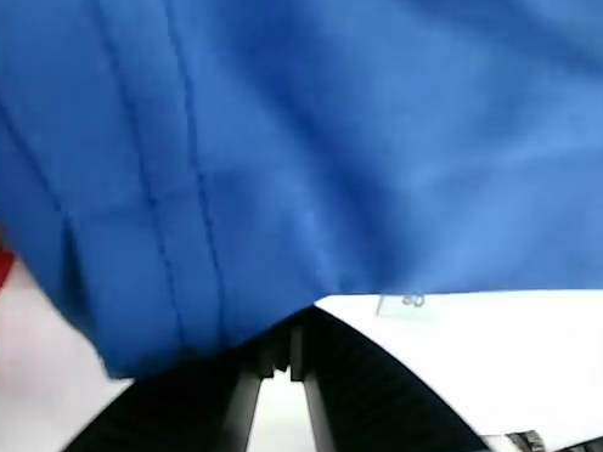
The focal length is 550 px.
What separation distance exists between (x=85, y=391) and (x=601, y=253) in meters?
0.138

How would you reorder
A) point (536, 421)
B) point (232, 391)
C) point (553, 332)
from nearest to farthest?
point (232, 391), point (553, 332), point (536, 421)

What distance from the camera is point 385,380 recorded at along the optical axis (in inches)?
3.88

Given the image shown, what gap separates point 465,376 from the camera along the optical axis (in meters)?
0.187

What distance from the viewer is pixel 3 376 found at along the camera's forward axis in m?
0.135

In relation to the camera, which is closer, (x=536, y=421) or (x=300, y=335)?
(x=300, y=335)

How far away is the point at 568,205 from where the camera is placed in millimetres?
129

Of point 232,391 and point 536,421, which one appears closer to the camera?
point 232,391

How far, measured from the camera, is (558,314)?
0.162 metres

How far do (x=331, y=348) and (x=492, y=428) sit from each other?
0.533ft

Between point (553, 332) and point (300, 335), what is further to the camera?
point (553, 332)

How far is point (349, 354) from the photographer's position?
108 millimetres

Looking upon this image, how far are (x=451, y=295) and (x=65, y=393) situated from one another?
0.347 ft

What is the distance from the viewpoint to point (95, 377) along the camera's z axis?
14.3 centimetres

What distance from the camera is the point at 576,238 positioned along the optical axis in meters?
0.133

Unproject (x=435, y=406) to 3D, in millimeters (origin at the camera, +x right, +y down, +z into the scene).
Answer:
(22, 30, 91)

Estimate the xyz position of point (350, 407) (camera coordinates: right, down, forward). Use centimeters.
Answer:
(0.8, 3.1, 9.3)

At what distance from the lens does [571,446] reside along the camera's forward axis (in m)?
0.289

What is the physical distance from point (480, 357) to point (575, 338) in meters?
0.031

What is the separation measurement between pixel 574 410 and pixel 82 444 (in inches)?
8.75

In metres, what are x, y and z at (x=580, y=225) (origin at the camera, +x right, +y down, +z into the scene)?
(0.067, 0.000, 0.131)

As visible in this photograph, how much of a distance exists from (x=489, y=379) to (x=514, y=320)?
42 mm

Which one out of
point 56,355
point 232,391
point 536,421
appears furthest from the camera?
point 536,421
